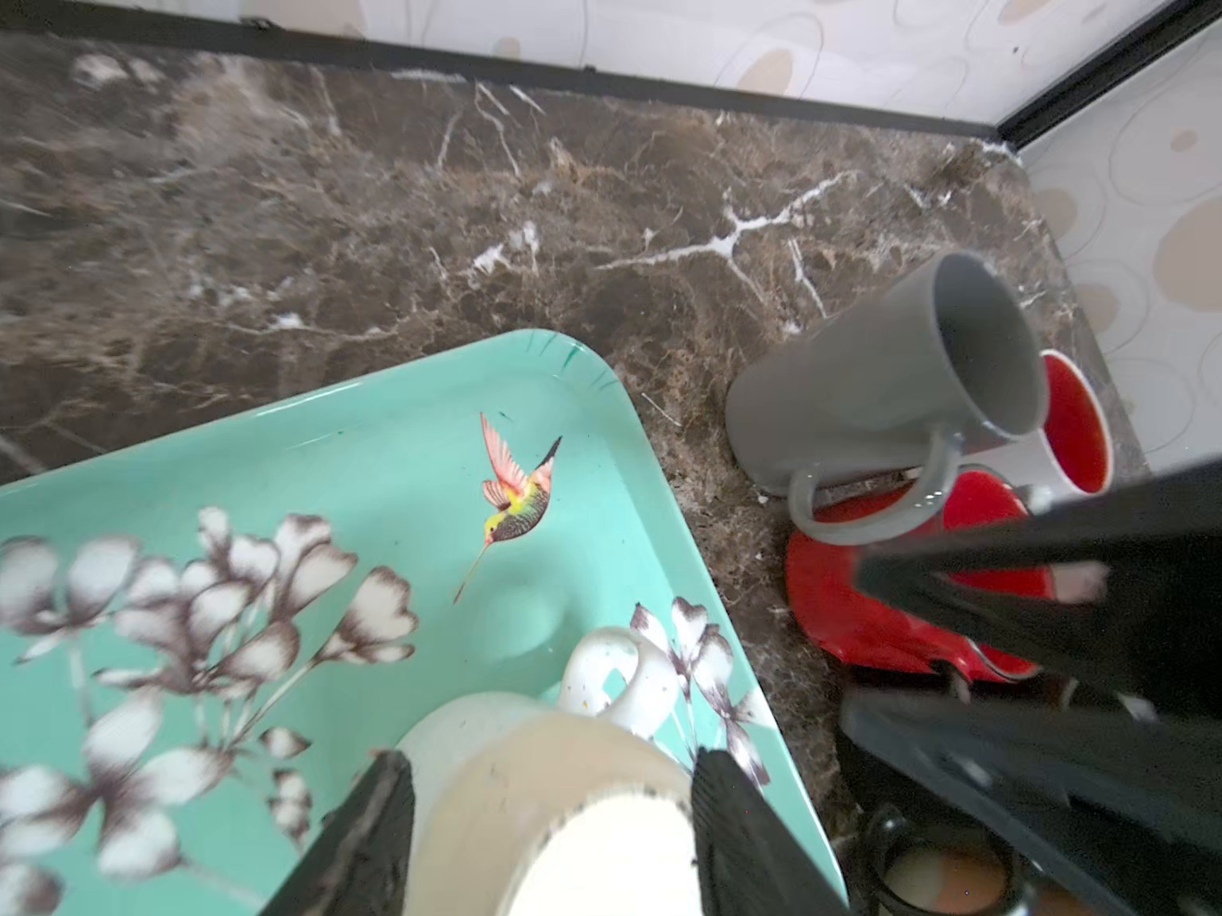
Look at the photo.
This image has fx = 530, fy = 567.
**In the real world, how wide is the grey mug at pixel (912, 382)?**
8.6cm.

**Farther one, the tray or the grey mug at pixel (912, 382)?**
The grey mug.

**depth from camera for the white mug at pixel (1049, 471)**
29.1cm.

